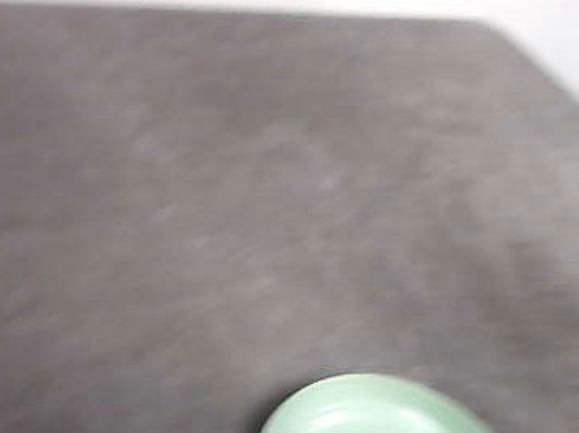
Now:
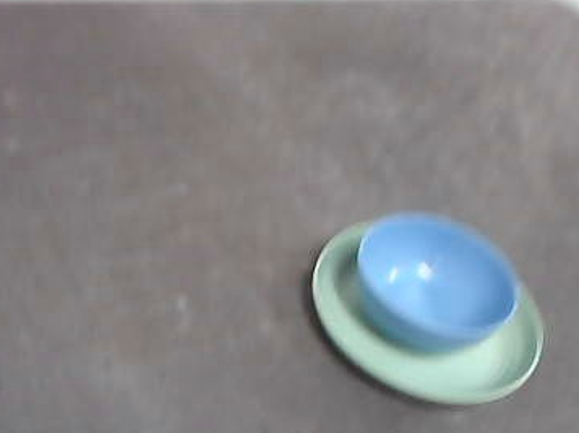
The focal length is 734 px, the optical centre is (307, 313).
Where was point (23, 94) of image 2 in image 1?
out of view
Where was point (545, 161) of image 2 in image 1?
[507, 249]
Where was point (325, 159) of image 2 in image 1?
[248, 258]
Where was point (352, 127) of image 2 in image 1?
[281, 206]
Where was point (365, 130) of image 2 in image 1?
[297, 210]
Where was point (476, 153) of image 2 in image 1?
[429, 240]
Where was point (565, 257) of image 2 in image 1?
[545, 390]
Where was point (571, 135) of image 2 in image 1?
[530, 211]
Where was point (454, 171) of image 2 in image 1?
[408, 268]
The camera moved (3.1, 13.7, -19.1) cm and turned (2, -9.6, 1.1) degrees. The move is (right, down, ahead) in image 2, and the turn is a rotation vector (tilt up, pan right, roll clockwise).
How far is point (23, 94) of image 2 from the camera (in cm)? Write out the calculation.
Match in image 1: out of view, so can't triangulate
Depth ≈ 70.8 cm
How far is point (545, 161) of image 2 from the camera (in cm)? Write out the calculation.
Match in image 1: (507, 249)
Lens distortion: small
Without the rotation = (507, 249) rotated by (-2, 9.6, -1.1) degrees = (645, 266)
Shift in y = 266 - 161 = 105 px
Pixels from centre = 266 - 313 = -47 px
Depth = (focal length × move down - pixels from centre × move ahead) / shift = (734 × 13.7 - (-47) × (-19.1)) / 105 = (10055.8 - 897.7) / 105 = 9158.1 / 105 = 87.2 cm
